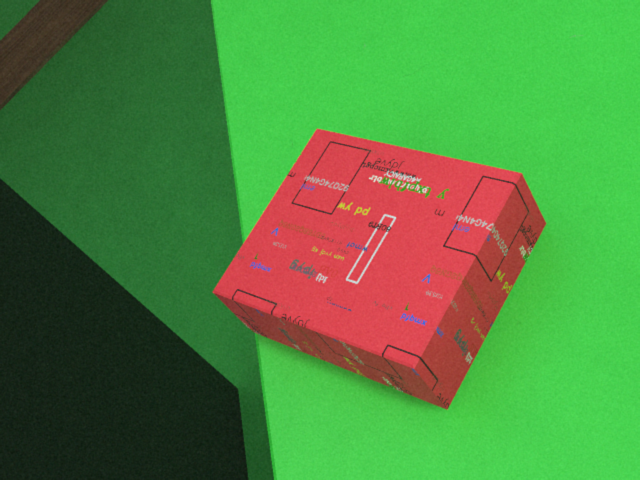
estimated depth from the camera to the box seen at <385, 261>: 35.5 cm.
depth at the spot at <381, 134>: 43.7 cm.
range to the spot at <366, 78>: 46.1 cm.
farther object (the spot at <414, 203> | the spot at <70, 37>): The spot at <70, 37>.
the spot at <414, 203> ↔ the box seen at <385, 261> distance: 2.5 cm.
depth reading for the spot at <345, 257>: 36.4 cm.
